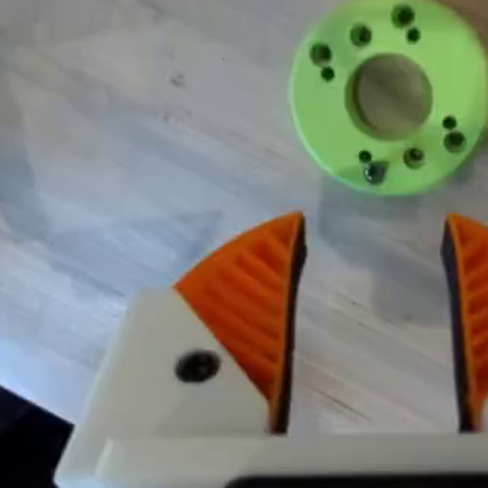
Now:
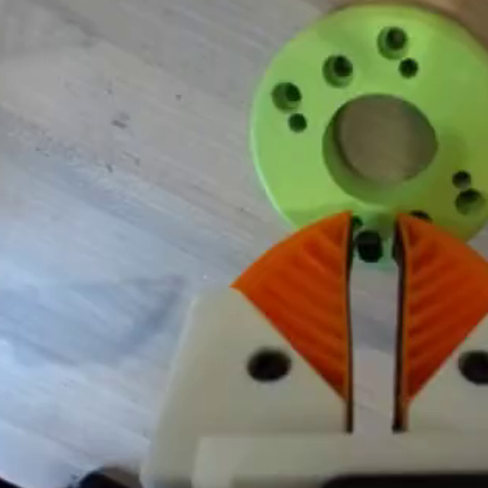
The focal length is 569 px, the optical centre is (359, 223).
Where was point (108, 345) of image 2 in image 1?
[154, 278]
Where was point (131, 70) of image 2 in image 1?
[188, 38]
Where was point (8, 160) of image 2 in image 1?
[86, 116]
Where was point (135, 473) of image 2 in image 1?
hidden
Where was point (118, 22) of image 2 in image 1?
[181, 1]
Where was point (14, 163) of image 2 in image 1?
[91, 118]
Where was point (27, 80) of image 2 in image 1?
[107, 48]
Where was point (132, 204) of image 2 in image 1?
[183, 149]
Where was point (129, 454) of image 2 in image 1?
hidden
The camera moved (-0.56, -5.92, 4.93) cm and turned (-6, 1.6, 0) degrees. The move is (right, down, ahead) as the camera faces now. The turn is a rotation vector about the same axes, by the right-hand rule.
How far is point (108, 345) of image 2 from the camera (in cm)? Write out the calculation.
Same point in image 1: (154, 278)
Lens distortion: small
With the camera's turn undone = (154, 278) rotated by (6, -1.6, 0) degrees = (137, 219)
Shift in y = 219 - 345 = -126 px
Pixels from centre = 219 - 223 = -4 px
Depth = (focal length × move down - pixels from centre × move ahead) / shift = (569 × (-5.92) - (-4) × 4.93) / (-126) = (-3368.48 - (-19.72)) / (-126) = -3348.76 / (-126) = 26.6 cm
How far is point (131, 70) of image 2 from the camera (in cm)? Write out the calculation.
Same point in image 1: (188, 38)
Lens distortion: small
With the camera's turn undone = (188, 38) rotated by (6, -1.6, 0) degrees = (163, -33)
Shift in y = -33 - 70 = -103 px
Pixels from centre = -33 - 223 = -256 px
Depth = (focal length × move down - pixels from centre × move ahead) / shift = (569 × (-5.92) - (-256) × 4.93) / (-103) = (-3368.48 - (-1262.08)) / (-103) = -2106.4 / (-103) = 20.5 cm
